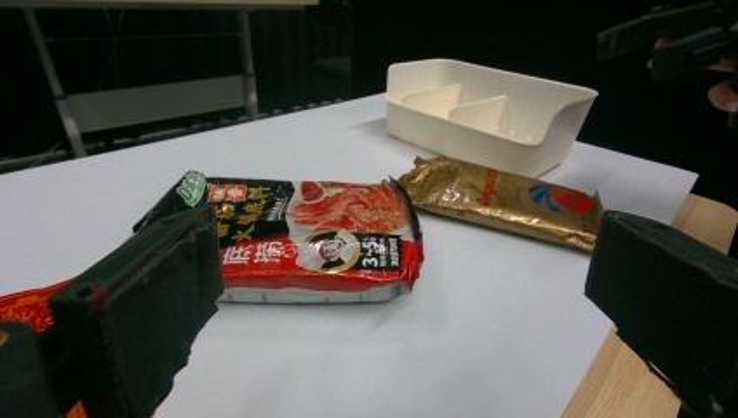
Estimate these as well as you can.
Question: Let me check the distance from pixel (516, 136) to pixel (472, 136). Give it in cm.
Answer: 12.9

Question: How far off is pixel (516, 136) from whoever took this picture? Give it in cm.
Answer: 52.2

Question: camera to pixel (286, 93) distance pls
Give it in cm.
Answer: 256.0

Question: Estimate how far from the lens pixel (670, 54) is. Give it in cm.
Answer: 26.4

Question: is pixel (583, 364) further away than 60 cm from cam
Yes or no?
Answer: no

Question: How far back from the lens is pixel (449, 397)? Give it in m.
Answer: 0.201

